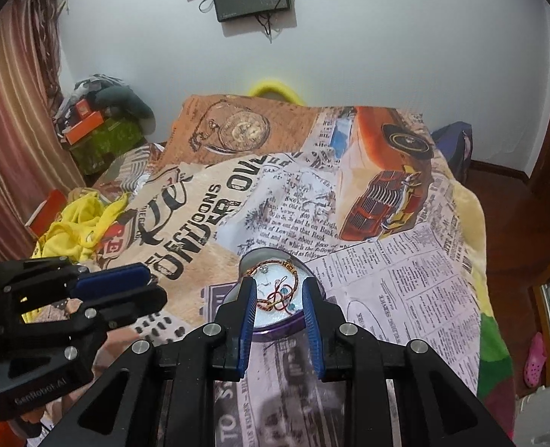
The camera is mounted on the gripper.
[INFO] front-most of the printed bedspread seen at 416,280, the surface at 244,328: The surface at 244,328
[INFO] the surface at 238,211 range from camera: 12.5 in
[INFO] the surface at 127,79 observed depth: 47.4 in
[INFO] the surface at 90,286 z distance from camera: 4.2 in
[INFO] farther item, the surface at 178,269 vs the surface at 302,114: The surface at 302,114
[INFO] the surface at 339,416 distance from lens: 5.4 in
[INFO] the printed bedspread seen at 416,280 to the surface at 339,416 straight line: 6.5 in
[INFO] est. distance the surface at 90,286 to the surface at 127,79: 71.1 in
